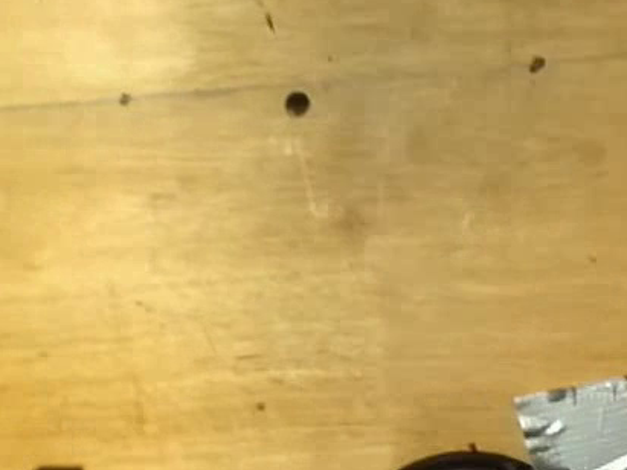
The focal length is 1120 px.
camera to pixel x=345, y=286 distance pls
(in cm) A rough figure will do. ~47 centimeters
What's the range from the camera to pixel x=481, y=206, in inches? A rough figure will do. ~18 inches
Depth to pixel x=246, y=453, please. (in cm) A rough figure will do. ~50 centimeters
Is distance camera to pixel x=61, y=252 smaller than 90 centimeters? yes
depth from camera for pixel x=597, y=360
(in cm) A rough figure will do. ~48 centimeters
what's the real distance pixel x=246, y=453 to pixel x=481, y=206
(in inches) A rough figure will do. ~6 inches
